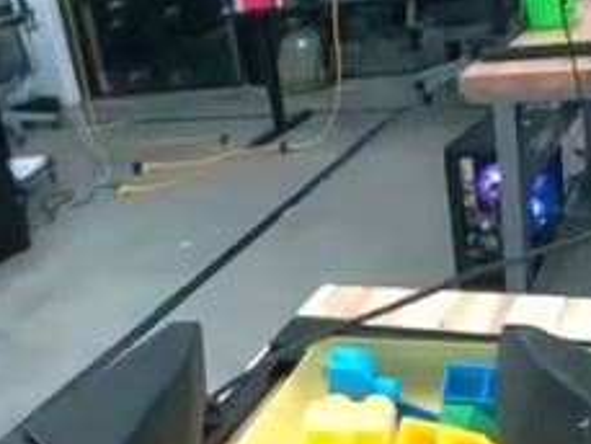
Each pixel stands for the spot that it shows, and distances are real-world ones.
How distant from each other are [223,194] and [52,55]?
2308 mm

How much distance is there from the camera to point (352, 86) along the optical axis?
551.7 cm

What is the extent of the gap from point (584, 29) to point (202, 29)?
4039mm

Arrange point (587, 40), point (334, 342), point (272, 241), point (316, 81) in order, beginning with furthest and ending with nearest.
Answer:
1. point (316, 81)
2. point (272, 241)
3. point (587, 40)
4. point (334, 342)

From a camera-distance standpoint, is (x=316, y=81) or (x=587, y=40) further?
(x=316, y=81)

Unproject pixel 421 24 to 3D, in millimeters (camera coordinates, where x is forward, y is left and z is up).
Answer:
(5195, -783, 1224)

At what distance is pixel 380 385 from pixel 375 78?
493.7 centimetres

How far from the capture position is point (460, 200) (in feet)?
8.801

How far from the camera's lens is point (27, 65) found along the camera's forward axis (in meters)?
5.585

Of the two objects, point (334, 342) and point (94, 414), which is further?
point (334, 342)

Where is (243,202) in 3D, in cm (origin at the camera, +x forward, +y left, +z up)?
(415.1, 25.7, 9.5)

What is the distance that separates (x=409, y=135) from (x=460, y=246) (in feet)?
6.953

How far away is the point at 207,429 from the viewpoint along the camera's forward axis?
2.287 ft

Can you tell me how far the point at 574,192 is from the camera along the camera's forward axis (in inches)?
116.67

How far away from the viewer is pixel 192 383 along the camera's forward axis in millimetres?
92

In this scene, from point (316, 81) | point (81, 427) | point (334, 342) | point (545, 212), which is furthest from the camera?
point (316, 81)

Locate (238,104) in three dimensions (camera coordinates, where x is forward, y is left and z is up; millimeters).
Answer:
(5863, 399, 822)

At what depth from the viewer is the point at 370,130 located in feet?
16.500

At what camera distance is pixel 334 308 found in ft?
3.063

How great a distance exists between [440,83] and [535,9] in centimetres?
300.0

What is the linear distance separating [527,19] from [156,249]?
203.1 cm

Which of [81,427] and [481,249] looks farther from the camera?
[481,249]

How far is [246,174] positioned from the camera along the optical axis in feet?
15.176
